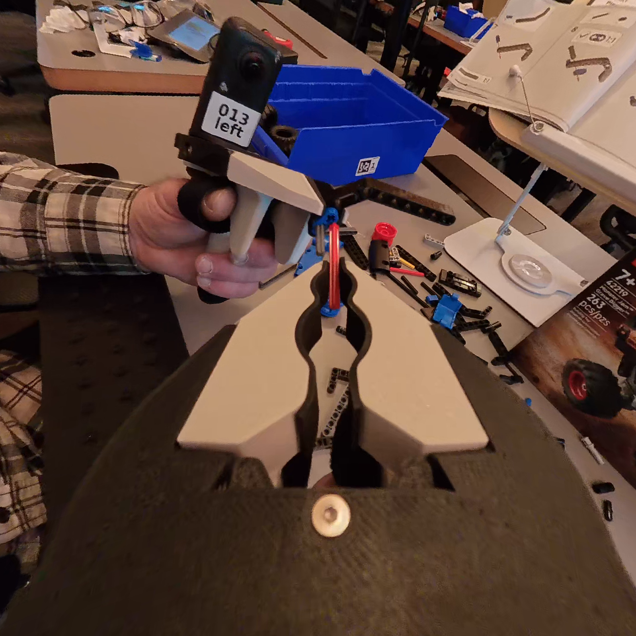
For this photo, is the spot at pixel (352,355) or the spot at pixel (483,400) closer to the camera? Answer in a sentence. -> Of the spot at pixel (352,355) and the spot at pixel (483,400), the lower depth value goes to the spot at pixel (483,400).
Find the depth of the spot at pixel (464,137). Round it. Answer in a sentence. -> Looking through the camera, the spot at pixel (464,137) is about 2.01m away.
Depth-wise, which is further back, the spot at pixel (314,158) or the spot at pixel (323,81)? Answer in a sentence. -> Depth comparison of the spot at pixel (314,158) and the spot at pixel (323,81): the farther is the spot at pixel (323,81).
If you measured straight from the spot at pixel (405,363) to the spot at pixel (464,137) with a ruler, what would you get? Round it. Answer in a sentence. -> The vector from the spot at pixel (405,363) to the spot at pixel (464,137) has a length of 2.49m.
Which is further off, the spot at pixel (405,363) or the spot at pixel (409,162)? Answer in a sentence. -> Looking at the spot at pixel (405,363) and the spot at pixel (409,162), the one further back is the spot at pixel (409,162).
